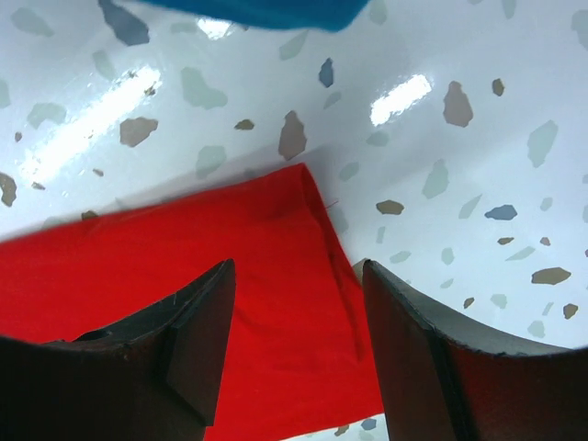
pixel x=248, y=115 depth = 0.162 m.
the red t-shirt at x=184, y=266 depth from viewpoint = 0.204 m.
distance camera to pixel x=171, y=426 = 0.079 m.
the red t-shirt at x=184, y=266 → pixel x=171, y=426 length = 0.133 m.
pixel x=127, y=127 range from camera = 0.166 m.
